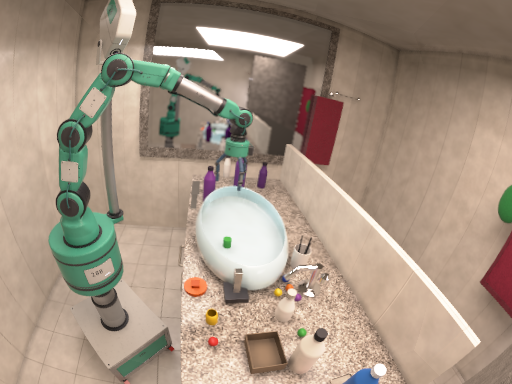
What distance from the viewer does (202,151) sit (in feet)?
7.479

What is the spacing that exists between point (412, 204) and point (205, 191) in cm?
210.1

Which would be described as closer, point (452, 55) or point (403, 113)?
point (452, 55)

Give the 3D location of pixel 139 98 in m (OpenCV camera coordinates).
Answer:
(-1.119, -0.898, 1.936)

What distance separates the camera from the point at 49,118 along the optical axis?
1.379m

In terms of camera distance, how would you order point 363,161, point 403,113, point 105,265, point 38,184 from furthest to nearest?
point 363,161
point 403,113
point 38,184
point 105,265

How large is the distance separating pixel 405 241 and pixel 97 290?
8.938 feet

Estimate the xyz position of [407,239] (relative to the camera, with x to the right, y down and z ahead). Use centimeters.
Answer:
(165.2, 51.8, 215.1)

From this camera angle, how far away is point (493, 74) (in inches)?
41.17

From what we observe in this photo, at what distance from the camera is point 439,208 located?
1.766 meters

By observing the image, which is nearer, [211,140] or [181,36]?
[181,36]

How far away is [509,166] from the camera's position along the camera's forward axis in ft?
3.388

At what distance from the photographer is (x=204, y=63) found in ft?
6.231

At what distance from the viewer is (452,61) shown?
1.448 metres

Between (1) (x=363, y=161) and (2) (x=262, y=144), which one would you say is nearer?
(2) (x=262, y=144)

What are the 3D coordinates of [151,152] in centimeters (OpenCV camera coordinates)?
(-105.0, -39.7, 217.2)

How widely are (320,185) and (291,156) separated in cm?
56.9

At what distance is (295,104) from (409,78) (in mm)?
1432

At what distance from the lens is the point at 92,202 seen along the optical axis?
2.292 m

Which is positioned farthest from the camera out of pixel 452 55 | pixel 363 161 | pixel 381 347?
pixel 363 161

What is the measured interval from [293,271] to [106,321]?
1135 mm

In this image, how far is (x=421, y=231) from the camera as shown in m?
1.970

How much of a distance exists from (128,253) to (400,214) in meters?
2.970
